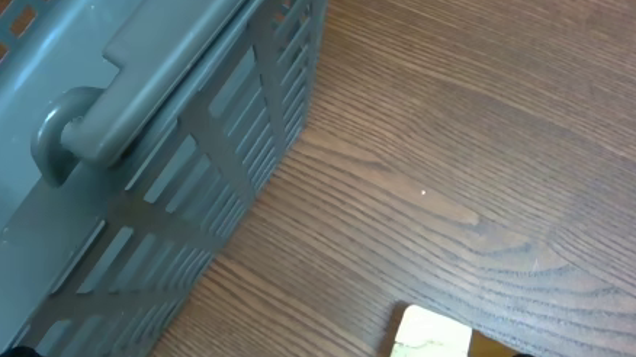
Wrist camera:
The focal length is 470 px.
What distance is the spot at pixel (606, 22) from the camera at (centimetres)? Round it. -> Approximately 40 centimetres
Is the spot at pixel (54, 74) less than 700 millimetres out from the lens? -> Yes
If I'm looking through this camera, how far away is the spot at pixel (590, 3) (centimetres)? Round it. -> Approximately 40 centimetres
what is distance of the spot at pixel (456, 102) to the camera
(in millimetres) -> Approximately 382 millimetres
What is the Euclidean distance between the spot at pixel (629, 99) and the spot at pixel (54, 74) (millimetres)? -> Approximately 450 millimetres
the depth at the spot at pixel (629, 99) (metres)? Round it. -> Approximately 0.38 metres
